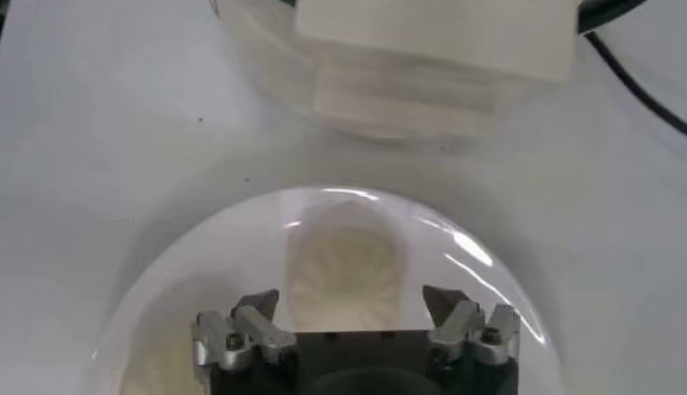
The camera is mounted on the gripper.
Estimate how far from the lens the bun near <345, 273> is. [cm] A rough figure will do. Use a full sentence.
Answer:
The estimated depth of the bun near <345, 273> from the camera is 27 cm.
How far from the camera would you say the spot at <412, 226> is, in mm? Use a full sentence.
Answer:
The range from the camera to the spot at <412, 226> is 282 mm.
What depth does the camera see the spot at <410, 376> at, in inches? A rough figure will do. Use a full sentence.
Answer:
The spot at <410, 376> sits 5 in from the camera.
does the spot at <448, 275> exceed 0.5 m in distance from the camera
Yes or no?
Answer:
no
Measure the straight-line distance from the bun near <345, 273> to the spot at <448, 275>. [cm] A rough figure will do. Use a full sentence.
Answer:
The segment joining the bun near <345, 273> and the spot at <448, 275> has a length of 7 cm.
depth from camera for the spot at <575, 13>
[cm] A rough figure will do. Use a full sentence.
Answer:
In this image, the depth of the spot at <575, 13> is roughly 12 cm.
